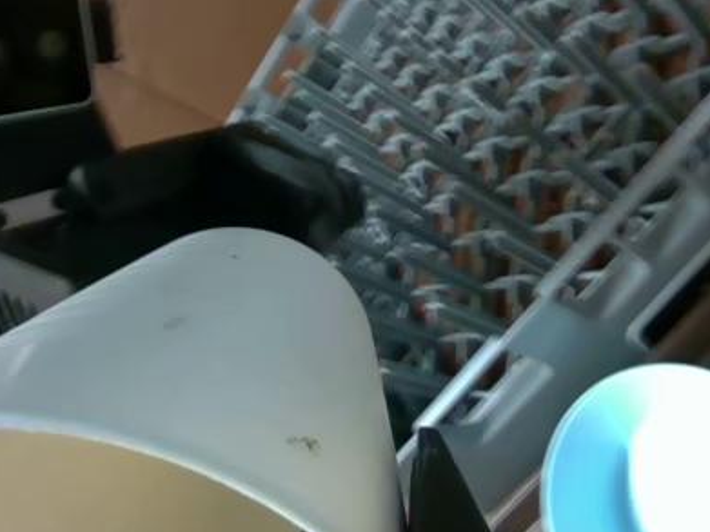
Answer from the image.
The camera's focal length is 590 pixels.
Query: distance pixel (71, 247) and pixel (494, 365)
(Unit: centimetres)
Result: Approximately 19.3 centimetres.
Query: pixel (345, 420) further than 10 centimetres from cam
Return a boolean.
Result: False
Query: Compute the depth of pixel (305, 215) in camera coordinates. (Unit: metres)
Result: Approximately 0.201 metres.
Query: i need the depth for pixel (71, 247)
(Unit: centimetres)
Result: Approximately 20.0 centimetres.
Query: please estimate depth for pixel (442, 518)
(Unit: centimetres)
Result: Approximately 6.5 centimetres.
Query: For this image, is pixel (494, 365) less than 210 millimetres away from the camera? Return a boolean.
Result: False
